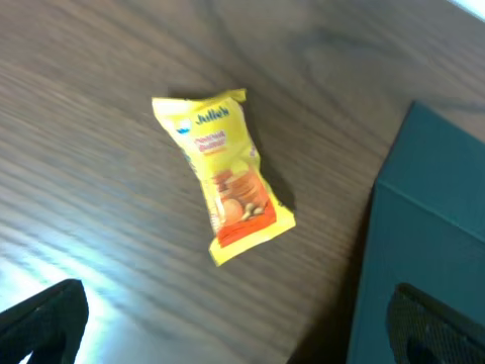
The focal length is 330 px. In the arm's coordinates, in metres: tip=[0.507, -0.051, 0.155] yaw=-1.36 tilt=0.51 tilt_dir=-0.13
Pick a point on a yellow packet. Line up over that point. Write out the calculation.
Yellow packet: pixel (204, 122)
Spot straight below the gripper: (196, 231)
Offset right in the picture ≈ 0.003 m
Offset up in the picture ≈ 0.075 m
Picture right, in the arm's axes = (cos(yaw), sin(yaw)) = (cos(-1.36), sin(-1.36)) = (0.209, -0.978)
Picture up, in the arm's axes = (-sin(yaw), cos(yaw)) = (0.978, 0.209)
Move = offset right * picture right + offset up * picture up = 0.003 * (0.209, -0.978) + 0.075 * (0.978, 0.209) = (0.074, 0.013) m
Target = tip + move = (0.507, -0.051) + (0.074, 0.013) = (0.581, -0.038) m
Distance to move = sqrt(0.074^2 + 0.013^2) = 0.075 m
Lined up to begin with (within 0.02 m)? 0.075 >= 0.02, so no
